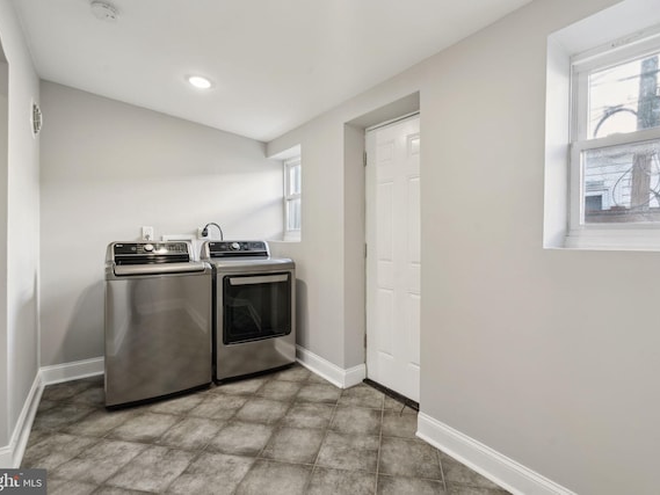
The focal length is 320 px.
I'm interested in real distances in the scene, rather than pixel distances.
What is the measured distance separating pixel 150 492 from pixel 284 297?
1590 millimetres

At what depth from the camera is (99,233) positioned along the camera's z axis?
2769 millimetres

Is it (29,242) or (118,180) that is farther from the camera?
(118,180)

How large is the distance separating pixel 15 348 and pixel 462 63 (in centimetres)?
283

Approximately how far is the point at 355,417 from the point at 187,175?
262cm

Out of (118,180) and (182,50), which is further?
(118,180)

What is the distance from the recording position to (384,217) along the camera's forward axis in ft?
7.93

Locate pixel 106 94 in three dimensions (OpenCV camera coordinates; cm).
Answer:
(-188, -129, 272)

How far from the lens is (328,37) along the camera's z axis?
1757 millimetres

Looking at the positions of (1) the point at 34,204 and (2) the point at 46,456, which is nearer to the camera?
(2) the point at 46,456

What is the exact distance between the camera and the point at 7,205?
1.58 m

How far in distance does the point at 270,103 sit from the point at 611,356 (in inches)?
104

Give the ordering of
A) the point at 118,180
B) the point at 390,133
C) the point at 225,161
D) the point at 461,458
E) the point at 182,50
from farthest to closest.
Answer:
1. the point at 225,161
2. the point at 118,180
3. the point at 390,133
4. the point at 182,50
5. the point at 461,458

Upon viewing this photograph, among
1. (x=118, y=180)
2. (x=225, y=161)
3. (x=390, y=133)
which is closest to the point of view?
(x=390, y=133)

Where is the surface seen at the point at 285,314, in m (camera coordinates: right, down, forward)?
(-0.39, 0.60, 2.84)

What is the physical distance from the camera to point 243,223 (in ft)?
11.4

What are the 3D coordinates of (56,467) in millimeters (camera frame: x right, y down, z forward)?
(-1359, 1096, 1616)

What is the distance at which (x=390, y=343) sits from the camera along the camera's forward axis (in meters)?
2.41

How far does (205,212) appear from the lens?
3.24 m

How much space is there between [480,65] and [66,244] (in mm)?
3224

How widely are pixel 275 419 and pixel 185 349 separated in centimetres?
84

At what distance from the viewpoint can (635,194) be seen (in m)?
1.27

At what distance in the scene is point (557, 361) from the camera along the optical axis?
1.31m
